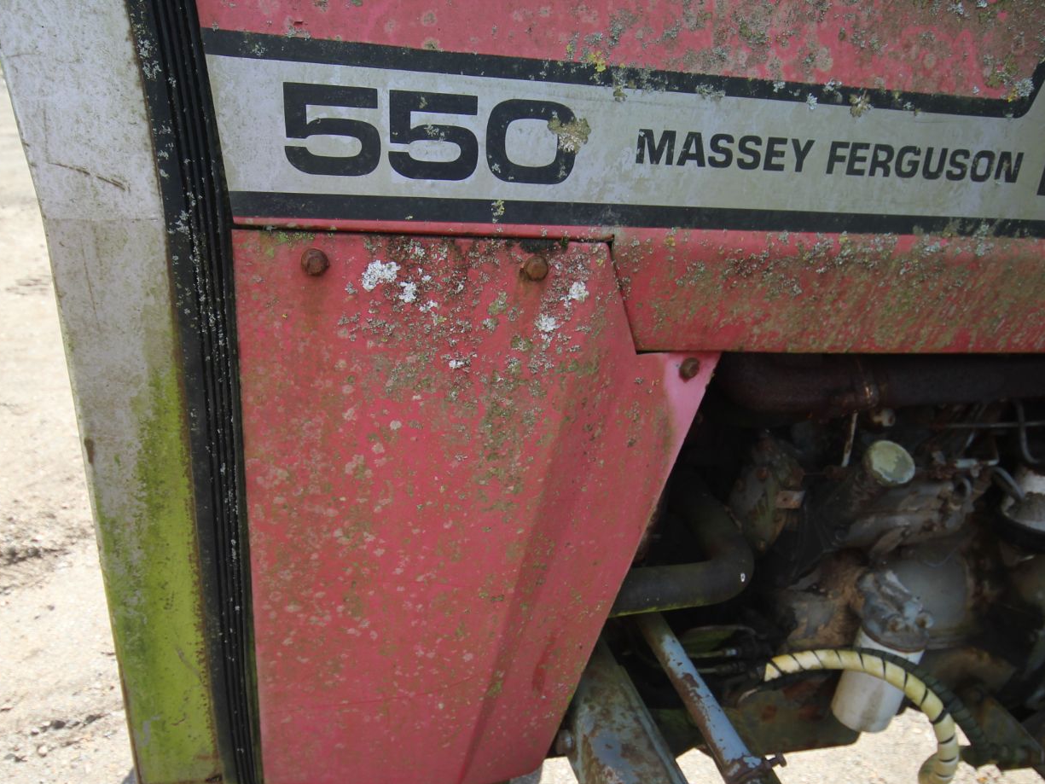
What's the distance between the tractor engine located at (919, 531) and the tractor side panel located at (435, 502) (centimeters)? A rough figure will do. Don't use digits. fifty-seven centimetres
Estimate the distance between the camera and the point at (254, 136). Use centimeters. A rough figure will do. Don't use digits. seventy-one centimetres
Need to know if the point at (290, 329) is further from the camera than the tractor engine. Reply YES or NO. NO
From the camera, how far is the engine hose located at (908, 687) (centimeters)? A rough figure will do. Don't use digits. one hundred six centimetres
How far off is the tractor side panel located at (435, 502) from whoever took this picture (centimeters)? A rough figure will do. Don't use digits. eighty-five centimetres
How far from the camera would you say the point at (645, 1) is (centimeters)? A rough figure will do. Don't use digits. seventy-three centimetres
